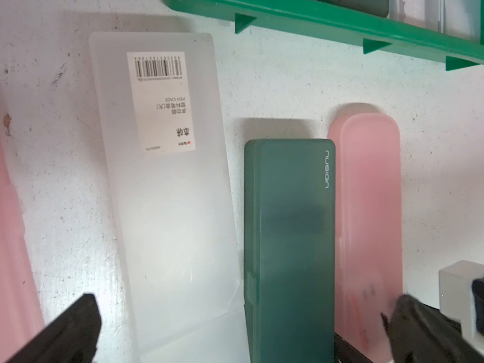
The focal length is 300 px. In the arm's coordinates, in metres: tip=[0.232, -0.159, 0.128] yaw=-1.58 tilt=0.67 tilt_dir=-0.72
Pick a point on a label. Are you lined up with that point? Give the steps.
Label: at (157, 69)
Spot straight below the gripper: (170, 235)
Gap right in the picture ≈ -0.010 m
Gap up in the picture ≈ 0.089 m
Picture right, in the arm's axes = (cos(yaw), sin(yaw)) = (cos(-1.58), sin(-1.58)) = (-0.009, -1.000)
Picture up, in the arm's axes = (-sin(yaw), cos(yaw)) = (1.000, -0.009)
Move = gap right * picture right + gap up * picture up = -0.010 * (-0.009, -1.000) + 0.089 * (1.000, -0.009) = (0.089, 0.009) m
Goal = tip + move = (0.232, -0.159) + (0.089, 0.009) = (0.321, -0.150) m
Length of the move = sqrt(0.089^2 + 0.009^2) = 0.089 m
Lined up (within 0.02 m)? 0.089 >= 0.02, so no
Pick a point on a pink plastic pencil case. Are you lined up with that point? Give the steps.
Pink plastic pencil case: at (364, 135)
Spot straight below the gripper: (170, 235)
Gap right in the picture ≈ 0.168 m
Gap up in the picture ≈ 0.058 m
Picture right, in the arm's axes = (cos(yaw), sin(yaw)) = (cos(-1.58), sin(-1.58)) = (-0.009, -1.000)
Picture up, in the arm's axes = (-sin(yaw), cos(yaw)) = (1.000, -0.009)
Move = gap right * picture right + gap up * picture up = 0.168 * (-0.009, -1.000) + 0.058 * (1.000, -0.009) = (0.056, -0.169) m
Goal = tip + move = (0.232, -0.159) + (0.056, -0.169) = (0.288, -0.328) m
Length of the move = sqrt(0.056^2 + (-0.169)^2) = 0.178 m
Lined up (within 0.02 m)? 0.178 >= 0.02, so no
